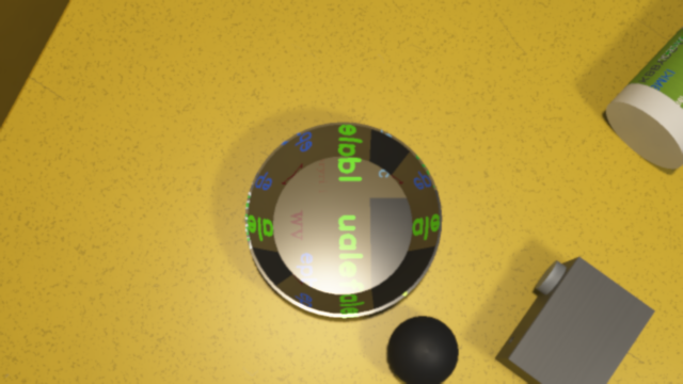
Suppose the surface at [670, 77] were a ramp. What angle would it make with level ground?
30 degrees
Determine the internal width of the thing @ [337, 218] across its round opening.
10.8 centimetres
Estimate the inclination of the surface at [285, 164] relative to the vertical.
27 degrees
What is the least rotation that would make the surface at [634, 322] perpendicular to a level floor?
90 degrees
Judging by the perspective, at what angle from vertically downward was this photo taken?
10 degrees
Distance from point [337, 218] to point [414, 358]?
9.7 centimetres
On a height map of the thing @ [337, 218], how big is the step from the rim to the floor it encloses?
2.6 centimetres
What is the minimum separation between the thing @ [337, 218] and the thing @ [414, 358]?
1.3 centimetres
